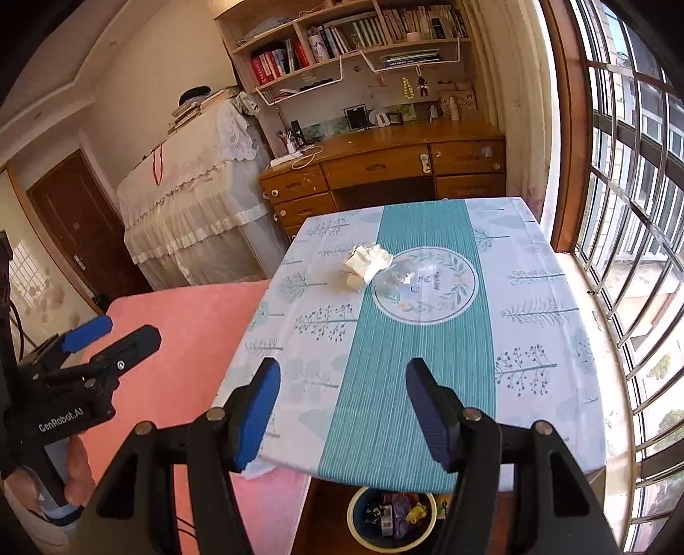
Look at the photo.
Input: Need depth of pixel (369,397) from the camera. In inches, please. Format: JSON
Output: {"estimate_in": 13.9}
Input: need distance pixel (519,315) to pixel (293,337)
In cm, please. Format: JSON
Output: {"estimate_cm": 40.0}
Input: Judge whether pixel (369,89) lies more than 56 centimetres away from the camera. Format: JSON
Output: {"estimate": true}
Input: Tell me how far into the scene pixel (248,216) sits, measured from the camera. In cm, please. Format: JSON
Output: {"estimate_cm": 128.2}
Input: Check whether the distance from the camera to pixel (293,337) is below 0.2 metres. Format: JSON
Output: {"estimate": false}
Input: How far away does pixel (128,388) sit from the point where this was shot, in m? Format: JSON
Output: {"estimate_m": 0.689}
